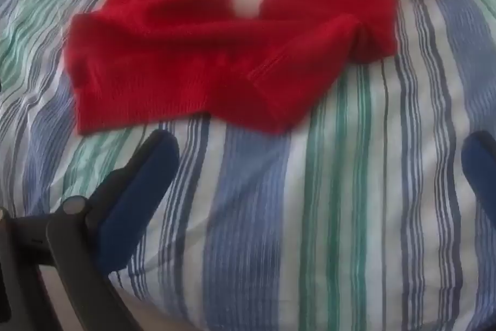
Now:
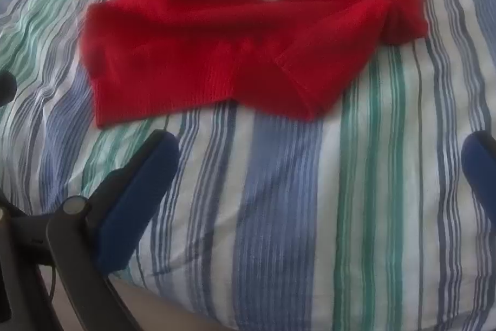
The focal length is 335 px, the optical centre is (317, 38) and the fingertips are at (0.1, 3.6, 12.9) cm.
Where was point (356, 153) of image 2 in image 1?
[322, 167]
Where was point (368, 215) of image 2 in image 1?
[332, 227]
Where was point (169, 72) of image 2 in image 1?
[147, 84]
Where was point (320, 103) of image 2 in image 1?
[288, 118]
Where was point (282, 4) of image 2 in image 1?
[257, 22]
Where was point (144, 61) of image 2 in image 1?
[124, 72]
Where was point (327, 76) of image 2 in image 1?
[296, 92]
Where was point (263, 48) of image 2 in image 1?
[236, 64]
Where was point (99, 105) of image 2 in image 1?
[81, 114]
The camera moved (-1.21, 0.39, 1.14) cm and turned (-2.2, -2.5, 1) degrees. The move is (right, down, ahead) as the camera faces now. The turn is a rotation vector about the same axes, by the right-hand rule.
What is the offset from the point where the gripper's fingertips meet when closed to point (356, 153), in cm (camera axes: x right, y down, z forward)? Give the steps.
Same point in image 1: (322, 167)
Lens distortion: too large to triangulate
Depth by eye ≈ 22.8 cm
Right of the camera ≈ 2.8 cm
Down from the camera ≈ 8.2 cm
From the fingertips = (right, down, depth) − fingertips = (2.8, 8.2, 22.8) − (0.1, 3.6, 12.9) = (2.7, 4.6, 9.9) cm
Is that point where the fingertips would close? no
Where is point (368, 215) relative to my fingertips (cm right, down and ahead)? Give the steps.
Same point in image 1: (332, 227)
Lens distortion: too large to triangulate
Depth by eye ≈ 20.1 cm
Right of the camera ≈ 3.4 cm
Down from the camera ≈ 12.0 cm
From the fingertips = (right, down, depth) − fingertips = (3.4, 12.0, 20.1) − (0.1, 3.6, 12.9) = (3.3, 8.4, 7.2) cm
Is that point where the fingertips would close? no
